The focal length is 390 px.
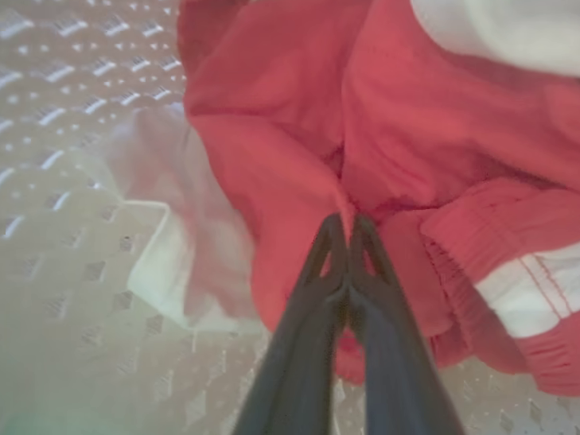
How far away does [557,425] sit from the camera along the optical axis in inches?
5.80

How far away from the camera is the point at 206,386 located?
166mm

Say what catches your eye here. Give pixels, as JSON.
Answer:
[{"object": "red clothing", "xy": [505, 143]}]

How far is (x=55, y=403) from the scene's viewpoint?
129mm

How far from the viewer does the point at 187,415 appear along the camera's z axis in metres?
0.156

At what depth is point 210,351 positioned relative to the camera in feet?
0.569

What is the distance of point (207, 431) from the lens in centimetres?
15.7

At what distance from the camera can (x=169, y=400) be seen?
15.4 cm
